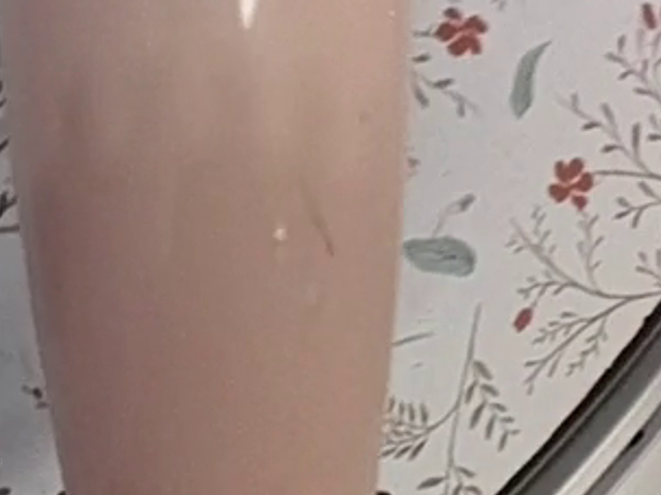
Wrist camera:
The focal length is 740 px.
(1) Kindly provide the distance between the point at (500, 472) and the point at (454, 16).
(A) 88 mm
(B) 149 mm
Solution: B
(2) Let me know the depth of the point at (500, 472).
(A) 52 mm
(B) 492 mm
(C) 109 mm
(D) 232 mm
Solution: D
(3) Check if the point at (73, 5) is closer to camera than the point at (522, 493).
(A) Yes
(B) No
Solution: A
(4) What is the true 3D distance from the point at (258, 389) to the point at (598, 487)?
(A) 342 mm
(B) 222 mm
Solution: B
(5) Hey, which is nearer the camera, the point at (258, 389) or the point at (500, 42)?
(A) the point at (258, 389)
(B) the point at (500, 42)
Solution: A
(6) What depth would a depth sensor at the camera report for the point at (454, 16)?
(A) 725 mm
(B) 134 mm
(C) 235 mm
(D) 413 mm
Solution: C
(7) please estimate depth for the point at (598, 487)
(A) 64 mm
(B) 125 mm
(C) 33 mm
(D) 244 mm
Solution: D
